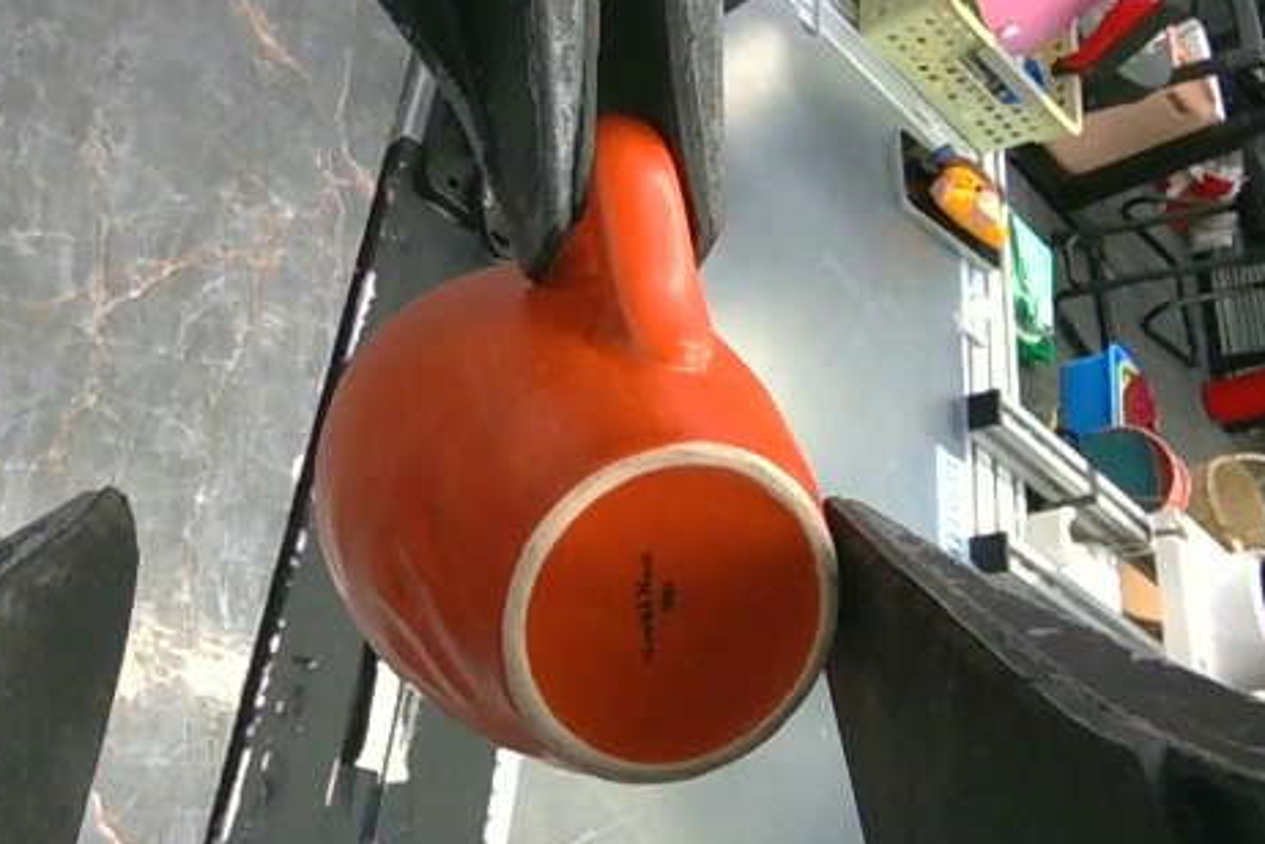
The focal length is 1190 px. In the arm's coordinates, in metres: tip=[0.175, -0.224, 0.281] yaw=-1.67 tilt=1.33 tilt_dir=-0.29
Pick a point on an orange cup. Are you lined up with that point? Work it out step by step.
Orange cup: pixel (565, 502)
Spot straight below the gripper: (468, 519)
Offset right in the image ≈ -0.008 m, ignoring height (the point only appears right of the landing spot because of the viewpoint)
Offset up in the image ≈ -0.005 m
Image right, in the arm's axes = (cos(yaw), sin(yaw)) = (cos(-1.67), sin(-1.67)) = (-0.099, -0.995)
Image up, in the arm's axes = (-sin(yaw), cos(yaw)) = (0.995, -0.099)
Move = offset right × image right + offset up × image up = -0.008 × (-0.099, -0.995) + (-0.005) × (0.995, -0.099) = (-0.004, 0.008) m
Target = tip + move = (0.175, -0.224) + (-0.004, 0.008) = (0.171, -0.216) m
Length of the move = √((-0.004)² + 0.008²) = 0.009 m
Lined up (within 0.02 m)? 0.009 < 0.02, so yes
